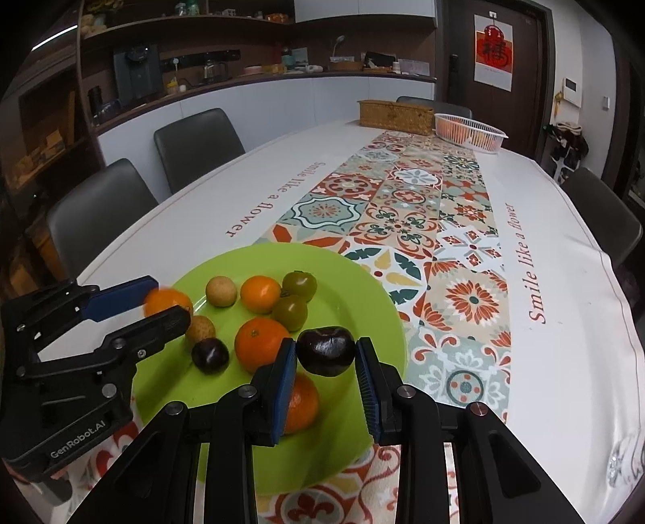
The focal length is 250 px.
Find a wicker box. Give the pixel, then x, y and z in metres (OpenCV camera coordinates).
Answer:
[395, 115], at (0.239, -0.496, 0.705)

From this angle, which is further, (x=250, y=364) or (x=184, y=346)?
(x=184, y=346)

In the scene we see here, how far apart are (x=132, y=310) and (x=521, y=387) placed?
15.38 inches

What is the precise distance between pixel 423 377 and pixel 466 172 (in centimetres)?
46.8

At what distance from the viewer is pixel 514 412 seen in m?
0.119

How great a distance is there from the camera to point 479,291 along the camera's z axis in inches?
8.29

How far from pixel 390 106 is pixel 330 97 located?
3.772 feet

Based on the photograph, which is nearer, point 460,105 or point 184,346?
point 184,346

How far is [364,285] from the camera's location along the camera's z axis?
202 millimetres

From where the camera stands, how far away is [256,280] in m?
0.196

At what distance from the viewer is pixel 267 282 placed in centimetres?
19.5

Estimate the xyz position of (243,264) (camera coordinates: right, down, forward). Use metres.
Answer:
(-0.077, 0.002, 0.235)

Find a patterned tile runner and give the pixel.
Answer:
[407,217]

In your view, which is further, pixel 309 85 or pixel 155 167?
pixel 309 85

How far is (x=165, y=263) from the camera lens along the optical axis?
0.907 ft

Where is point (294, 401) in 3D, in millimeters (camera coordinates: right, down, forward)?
(-16, 75, 119)

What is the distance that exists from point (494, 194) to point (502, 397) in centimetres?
38.6

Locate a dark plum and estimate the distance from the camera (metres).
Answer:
(209, 355), 0.152 metres

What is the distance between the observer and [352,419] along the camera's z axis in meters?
0.125

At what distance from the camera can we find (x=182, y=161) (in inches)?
31.23

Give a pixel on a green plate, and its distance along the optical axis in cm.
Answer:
[363,298], 19.5 cm
